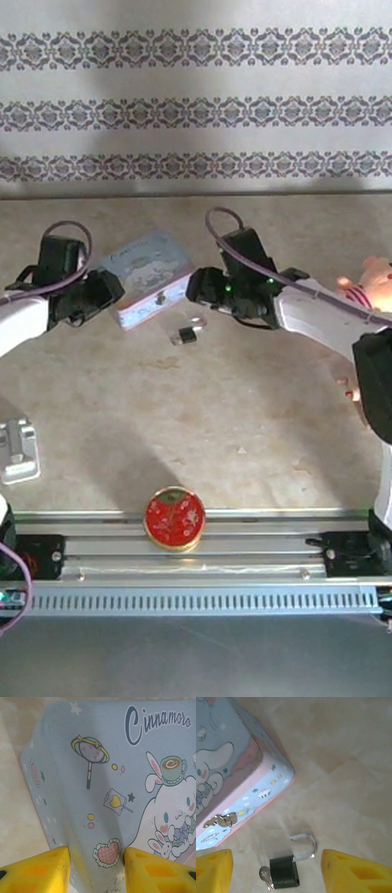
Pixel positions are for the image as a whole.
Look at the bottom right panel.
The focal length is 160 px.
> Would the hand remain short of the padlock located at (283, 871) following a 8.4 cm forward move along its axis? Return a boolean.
false
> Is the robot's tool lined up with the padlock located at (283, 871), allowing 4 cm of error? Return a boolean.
false
